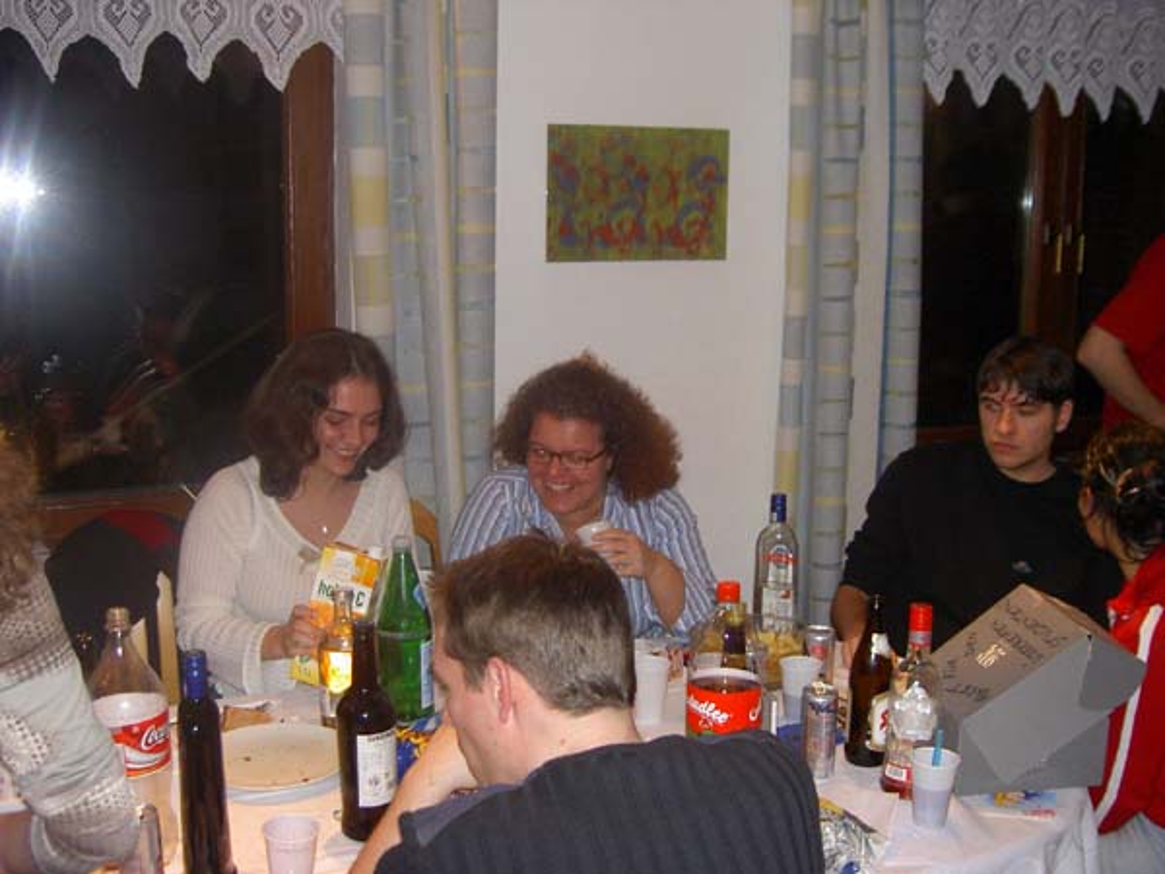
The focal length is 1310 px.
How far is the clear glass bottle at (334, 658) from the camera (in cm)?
205.2
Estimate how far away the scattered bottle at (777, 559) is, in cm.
245.4
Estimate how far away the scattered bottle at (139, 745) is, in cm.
169.4
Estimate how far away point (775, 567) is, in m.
2.41
